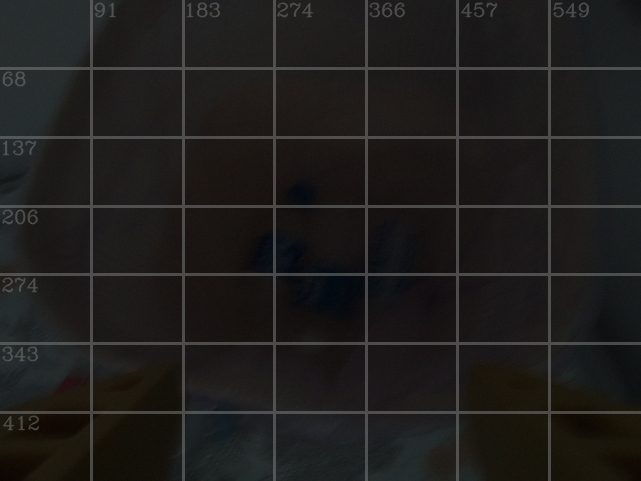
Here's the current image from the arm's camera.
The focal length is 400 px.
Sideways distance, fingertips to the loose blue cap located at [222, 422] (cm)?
9.7 cm to the left, roughly.

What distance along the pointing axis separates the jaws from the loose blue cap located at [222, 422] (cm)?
19.7 cm.

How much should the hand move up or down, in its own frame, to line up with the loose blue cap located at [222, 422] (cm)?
Roughly 25.9 cm down.

